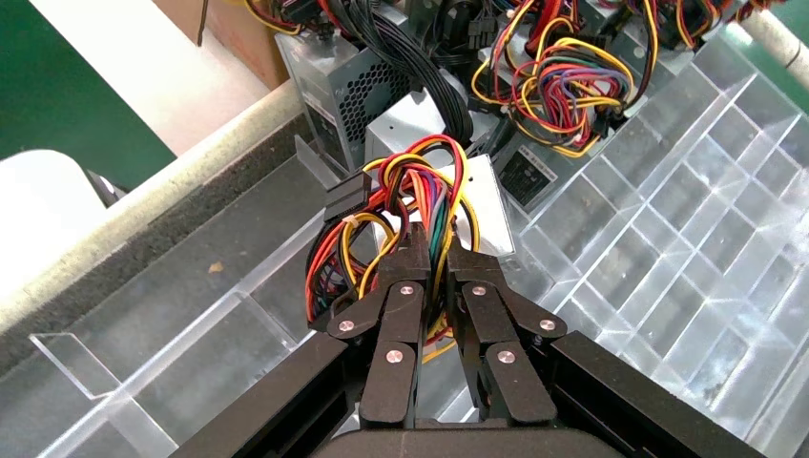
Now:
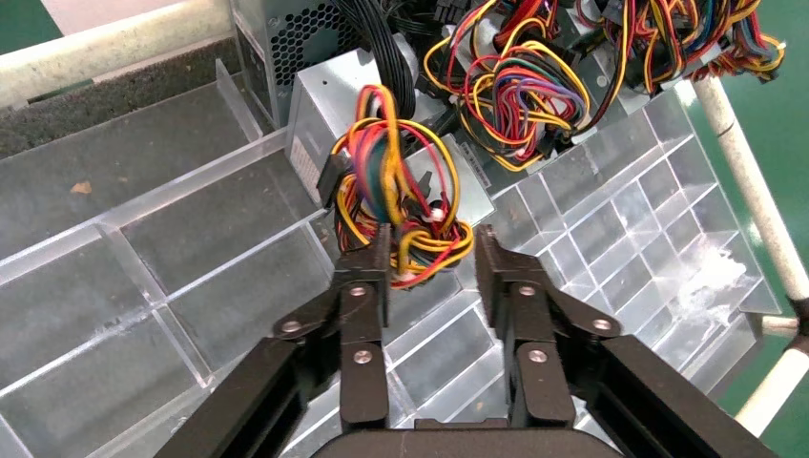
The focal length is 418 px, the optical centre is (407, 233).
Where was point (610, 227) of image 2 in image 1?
[691, 189]
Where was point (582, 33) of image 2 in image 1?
[607, 16]
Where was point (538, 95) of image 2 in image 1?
[581, 83]
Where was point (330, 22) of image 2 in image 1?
[382, 77]
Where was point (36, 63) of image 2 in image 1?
[174, 177]
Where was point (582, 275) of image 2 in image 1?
[675, 243]
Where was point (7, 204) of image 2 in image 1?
[167, 293]
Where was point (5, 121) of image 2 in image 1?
[154, 229]
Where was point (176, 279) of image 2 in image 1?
[300, 327]
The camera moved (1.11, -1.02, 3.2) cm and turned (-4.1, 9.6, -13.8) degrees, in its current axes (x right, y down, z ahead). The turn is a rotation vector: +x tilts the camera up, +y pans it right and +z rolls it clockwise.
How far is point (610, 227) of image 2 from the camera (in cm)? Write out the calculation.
Same point in image 1: (691, 189)
Lens distortion: small
Without the rotation = (691, 189) rotated by (4.1, -9.6, 13.8) degrees = (605, 220)
Shift in y = 220 - 227 = -7 px, too small to triangulate
Depth ~ 50.0 cm
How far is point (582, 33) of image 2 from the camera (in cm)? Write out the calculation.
Same point in image 1: (607, 16)
Lens distortion: small
Without the rotation = (607, 16) rotated by (4.1, -9.6, 13.8) degrees = (579, 39)
Shift in y = 39 - 33 = 6 px, too small to triangulate
Depth ~ 32.9 cm
